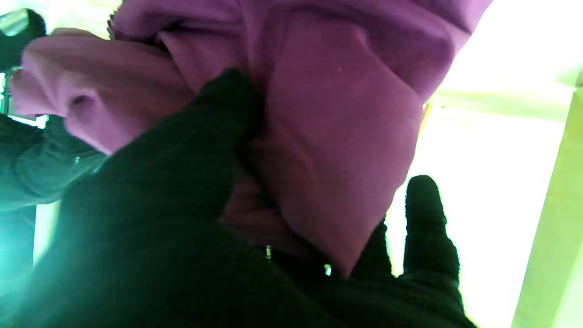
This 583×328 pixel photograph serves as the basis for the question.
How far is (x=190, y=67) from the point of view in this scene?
4.15 inches

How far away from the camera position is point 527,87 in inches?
8.27

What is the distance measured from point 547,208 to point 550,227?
0.03 m

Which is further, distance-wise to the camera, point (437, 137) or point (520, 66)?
point (437, 137)

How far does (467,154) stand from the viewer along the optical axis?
489mm

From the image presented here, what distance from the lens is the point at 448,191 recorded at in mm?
517

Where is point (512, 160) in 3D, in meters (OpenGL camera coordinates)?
(0.401, -0.001, -0.451)

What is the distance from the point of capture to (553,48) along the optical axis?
141mm

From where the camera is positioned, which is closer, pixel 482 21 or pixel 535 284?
pixel 482 21

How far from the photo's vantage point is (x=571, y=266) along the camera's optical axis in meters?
0.17

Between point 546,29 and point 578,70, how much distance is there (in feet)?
0.21

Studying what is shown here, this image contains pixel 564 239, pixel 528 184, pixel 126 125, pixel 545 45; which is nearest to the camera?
pixel 126 125

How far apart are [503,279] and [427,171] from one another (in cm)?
24.5

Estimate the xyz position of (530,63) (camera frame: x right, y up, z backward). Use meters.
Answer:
(0.162, 0.066, -0.166)

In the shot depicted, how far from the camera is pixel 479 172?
0.48 m

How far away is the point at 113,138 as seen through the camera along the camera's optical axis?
0.319 feet

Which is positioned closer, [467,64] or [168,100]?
[168,100]

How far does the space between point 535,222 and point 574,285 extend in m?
0.37

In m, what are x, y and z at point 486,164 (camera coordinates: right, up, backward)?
(0.370, -0.009, -0.475)

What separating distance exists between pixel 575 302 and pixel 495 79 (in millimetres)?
173

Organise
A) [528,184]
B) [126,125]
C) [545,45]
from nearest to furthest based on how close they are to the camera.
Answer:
[126,125] → [545,45] → [528,184]

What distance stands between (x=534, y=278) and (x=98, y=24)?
0.53m

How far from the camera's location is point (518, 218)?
455mm
